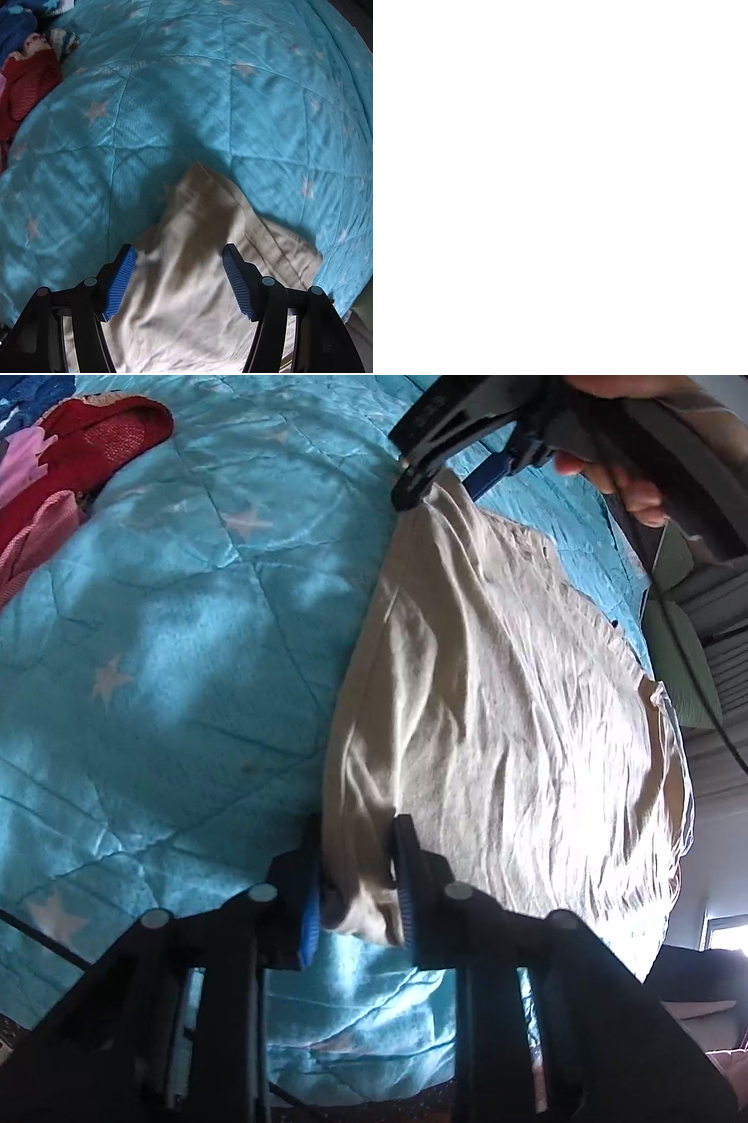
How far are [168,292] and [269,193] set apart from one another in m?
0.100

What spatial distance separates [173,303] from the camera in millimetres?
109

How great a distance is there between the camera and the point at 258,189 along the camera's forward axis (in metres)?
0.116

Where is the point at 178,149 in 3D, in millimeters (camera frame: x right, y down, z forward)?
(-5, -23, 107)

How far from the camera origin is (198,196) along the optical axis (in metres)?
0.111

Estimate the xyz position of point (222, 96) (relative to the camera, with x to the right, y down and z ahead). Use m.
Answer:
(0.026, -0.064, 0.112)

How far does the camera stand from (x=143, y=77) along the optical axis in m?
0.106

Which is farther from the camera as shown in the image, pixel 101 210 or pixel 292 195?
pixel 292 195

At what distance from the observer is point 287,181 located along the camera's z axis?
120 mm

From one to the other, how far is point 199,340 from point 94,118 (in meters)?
0.197

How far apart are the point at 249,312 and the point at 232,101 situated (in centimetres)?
12.6

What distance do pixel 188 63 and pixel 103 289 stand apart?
151 millimetres

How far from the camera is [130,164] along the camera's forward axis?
0.339 ft

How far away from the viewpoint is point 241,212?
0.111 metres

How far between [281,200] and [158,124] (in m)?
0.101

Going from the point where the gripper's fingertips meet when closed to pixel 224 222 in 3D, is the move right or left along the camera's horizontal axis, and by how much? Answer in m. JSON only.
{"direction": "right", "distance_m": 0.028}

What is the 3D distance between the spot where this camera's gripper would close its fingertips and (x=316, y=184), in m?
0.129

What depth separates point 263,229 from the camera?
4.64 inches

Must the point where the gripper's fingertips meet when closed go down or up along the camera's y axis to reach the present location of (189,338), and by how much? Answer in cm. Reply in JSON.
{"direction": "down", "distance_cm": 8.2}

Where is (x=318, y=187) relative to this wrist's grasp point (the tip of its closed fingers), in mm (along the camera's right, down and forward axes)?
(123, -50, 2)

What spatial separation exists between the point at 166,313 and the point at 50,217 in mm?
113

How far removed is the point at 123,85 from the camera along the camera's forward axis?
0.343ft

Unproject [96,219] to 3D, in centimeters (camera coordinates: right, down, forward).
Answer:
(-5.7, 2.0, 10.0)
